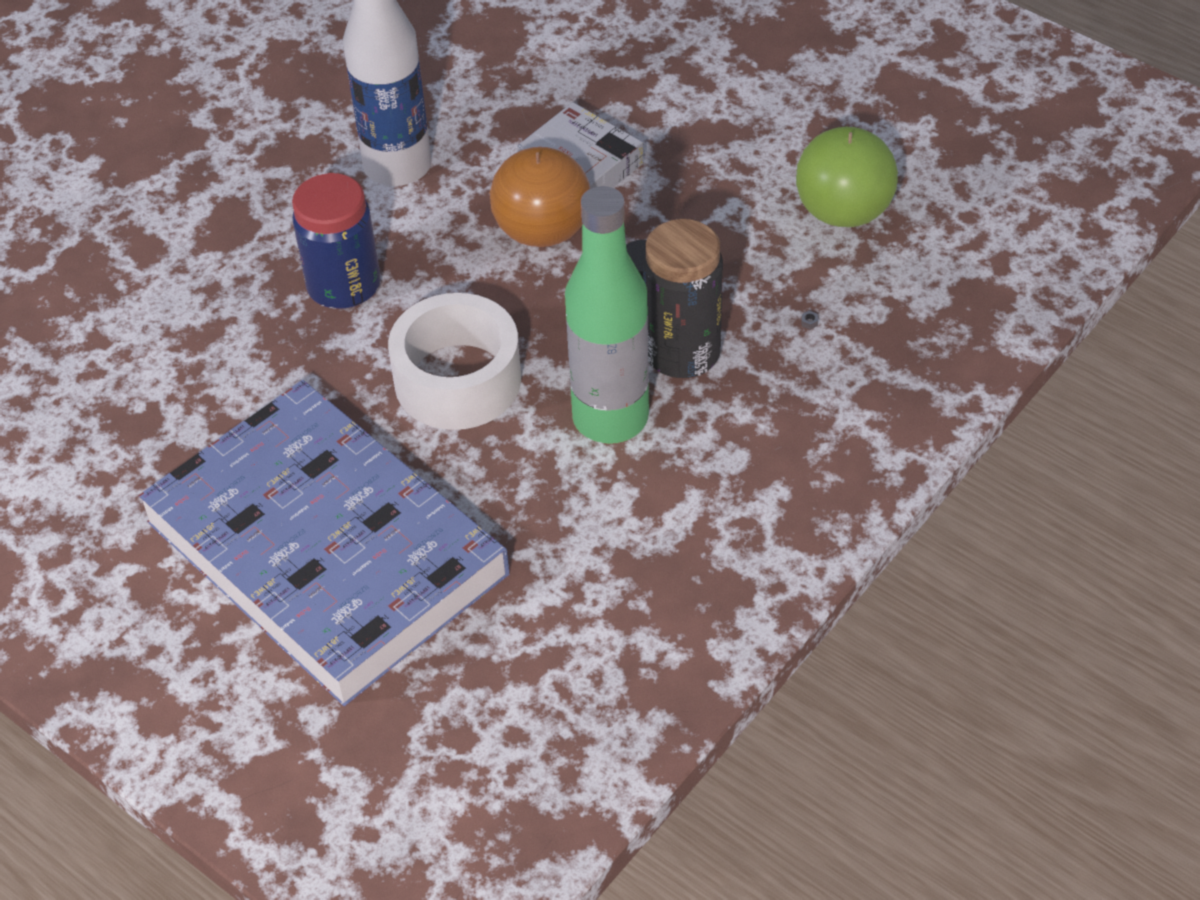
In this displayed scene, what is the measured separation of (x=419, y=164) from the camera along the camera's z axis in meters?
1.774

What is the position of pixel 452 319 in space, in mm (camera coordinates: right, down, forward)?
(-117, -104, 1639)

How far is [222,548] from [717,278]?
42.0 cm

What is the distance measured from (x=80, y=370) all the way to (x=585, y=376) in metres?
0.423

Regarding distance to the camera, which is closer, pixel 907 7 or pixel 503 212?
pixel 503 212

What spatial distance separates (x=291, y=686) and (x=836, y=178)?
0.605 meters

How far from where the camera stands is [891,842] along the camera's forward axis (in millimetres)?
2354

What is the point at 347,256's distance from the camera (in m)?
1.640

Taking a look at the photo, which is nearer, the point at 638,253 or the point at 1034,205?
the point at 638,253

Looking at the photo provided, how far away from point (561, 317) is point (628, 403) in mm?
147

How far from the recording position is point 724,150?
179.7 cm

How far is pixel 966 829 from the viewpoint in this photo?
2.361 m

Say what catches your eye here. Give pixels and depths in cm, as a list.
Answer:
- box (590, 145): 176.7 cm

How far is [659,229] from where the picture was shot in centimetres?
156.2

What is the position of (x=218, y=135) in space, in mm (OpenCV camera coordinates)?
(-338, -279, 1827)

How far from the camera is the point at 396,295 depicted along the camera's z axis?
5.576ft

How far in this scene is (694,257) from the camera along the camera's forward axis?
5.061 feet

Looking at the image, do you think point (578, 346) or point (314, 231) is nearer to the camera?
point (578, 346)
